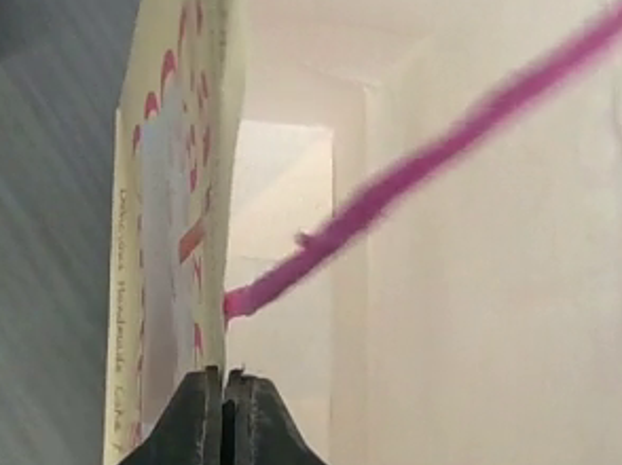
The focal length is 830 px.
**the depth at the spot at column 430, row 459? Answer in cm. A rough figure will do. Answer in JSON.**
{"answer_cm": 37}

**Now find how far the spot at column 515, row 45 is from the spot at column 303, row 100. Answer in cm. A rough figure will do. Answer in JSON.**
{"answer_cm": 12}

**depth of the spot at column 515, row 45
Answer in cm. A rough figure will do. Answer in JSON.**
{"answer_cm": 36}

**How far back from the lens is the spot at column 411, row 269? Answer in cm. A rough figure will do. Answer in JSON.**
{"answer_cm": 40}

**What is the distance between the camera and the spot at column 303, row 100? Answer in cm. A rough figure will do. Answer in JSON.**
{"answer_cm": 44}

**I'd like the distance from the camera to the spot at column 307, row 364. Answer in cm. A rough figure will do. Answer in JSON.**
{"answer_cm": 43}

**Where along the depth axis is the spot at column 477, row 368, counting from the camera? Answer in cm. A rough figure will do. Answer in JSON.**
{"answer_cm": 35}

**the camera and the spot at column 407, row 140 more than 20 centimetres apart? Answer in JSON.**
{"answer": true}

